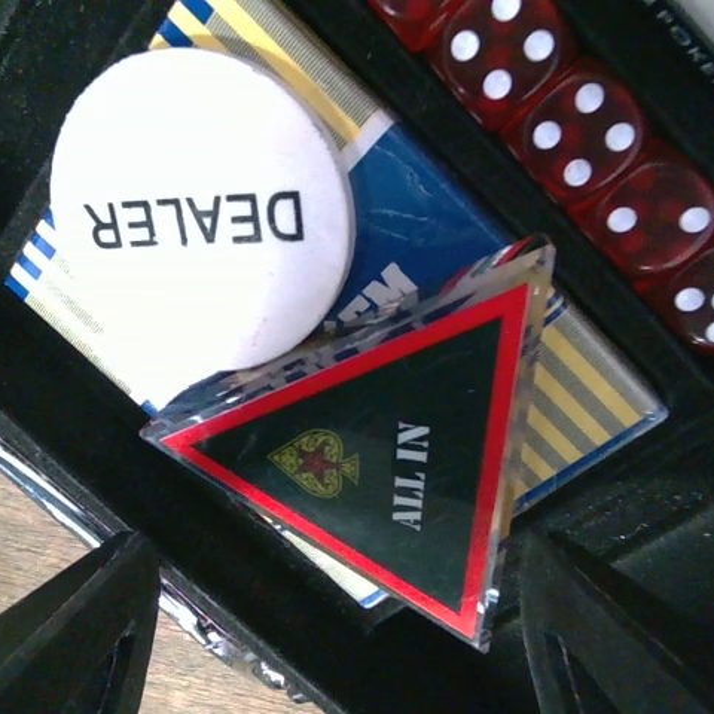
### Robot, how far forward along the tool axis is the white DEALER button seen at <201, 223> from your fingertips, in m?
0.012 m

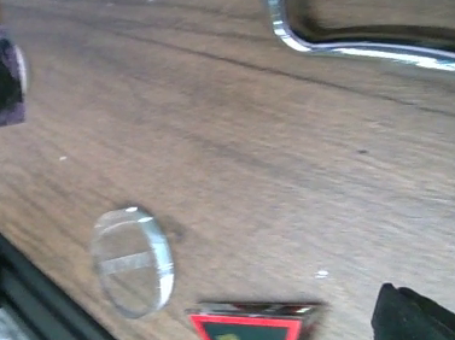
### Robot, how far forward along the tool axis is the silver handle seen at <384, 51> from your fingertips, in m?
0.083 m

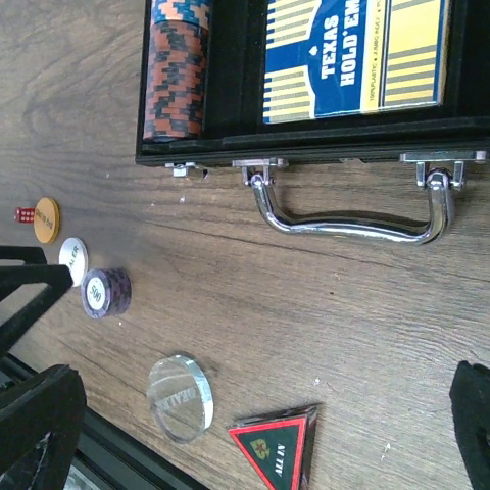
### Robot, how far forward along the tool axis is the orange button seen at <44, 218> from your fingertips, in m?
0.310 m

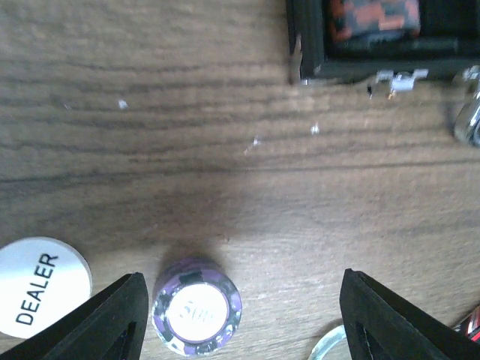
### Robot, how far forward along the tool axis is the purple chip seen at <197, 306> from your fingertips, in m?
0.025 m

